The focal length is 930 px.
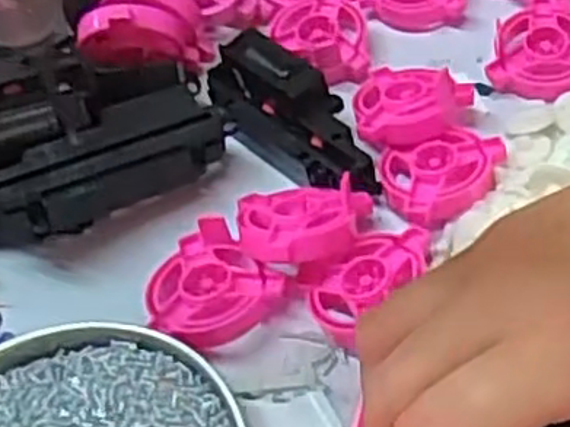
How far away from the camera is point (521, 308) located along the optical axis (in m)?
0.22

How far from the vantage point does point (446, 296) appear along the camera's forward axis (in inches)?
9.62

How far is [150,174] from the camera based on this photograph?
401 millimetres

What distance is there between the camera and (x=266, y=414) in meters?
0.35

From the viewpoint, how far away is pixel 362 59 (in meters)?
0.45

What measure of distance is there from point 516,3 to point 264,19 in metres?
0.13

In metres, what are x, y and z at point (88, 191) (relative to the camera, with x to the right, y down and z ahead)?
(-0.078, -0.009, 0.393)

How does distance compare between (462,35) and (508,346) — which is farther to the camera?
(462,35)

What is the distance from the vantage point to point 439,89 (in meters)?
0.41

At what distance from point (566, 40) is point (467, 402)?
257 millimetres

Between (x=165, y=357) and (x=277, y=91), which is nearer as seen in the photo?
(x=165, y=357)

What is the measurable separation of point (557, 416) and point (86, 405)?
0.20 metres

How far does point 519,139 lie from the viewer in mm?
396

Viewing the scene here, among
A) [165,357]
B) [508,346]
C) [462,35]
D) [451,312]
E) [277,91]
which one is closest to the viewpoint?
[508,346]

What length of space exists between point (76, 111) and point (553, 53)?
0.693ft

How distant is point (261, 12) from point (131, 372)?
0.20 meters

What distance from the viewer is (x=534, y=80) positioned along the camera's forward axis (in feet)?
1.35

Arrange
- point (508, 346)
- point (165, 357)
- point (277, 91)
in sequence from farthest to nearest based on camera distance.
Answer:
point (277, 91), point (165, 357), point (508, 346)

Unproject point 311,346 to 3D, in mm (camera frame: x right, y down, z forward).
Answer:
(11, 52, 367)

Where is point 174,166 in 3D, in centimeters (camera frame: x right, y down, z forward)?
(-4.6, -2.0, 40.4)

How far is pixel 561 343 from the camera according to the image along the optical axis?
0.692 feet

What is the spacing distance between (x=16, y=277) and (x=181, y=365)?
105 millimetres

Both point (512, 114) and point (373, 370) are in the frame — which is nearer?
point (373, 370)
